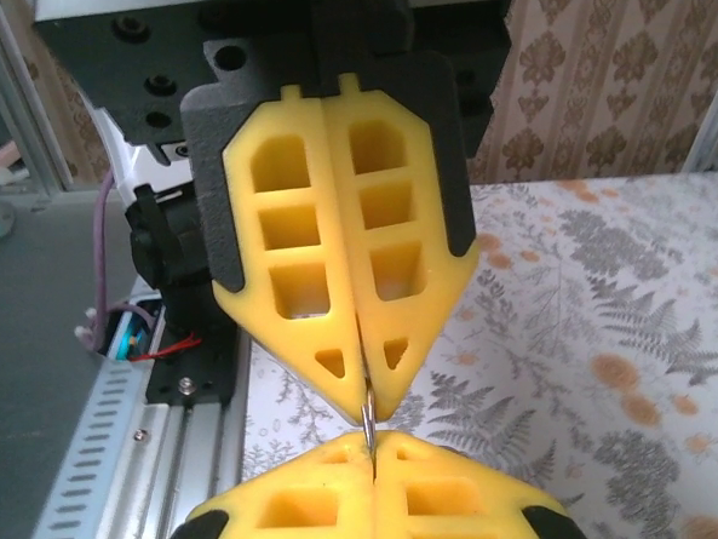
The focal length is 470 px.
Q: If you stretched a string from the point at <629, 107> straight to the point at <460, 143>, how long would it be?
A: 784 mm
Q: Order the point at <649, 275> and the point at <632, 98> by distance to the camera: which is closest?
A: the point at <649, 275>
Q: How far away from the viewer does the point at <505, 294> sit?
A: 496 mm
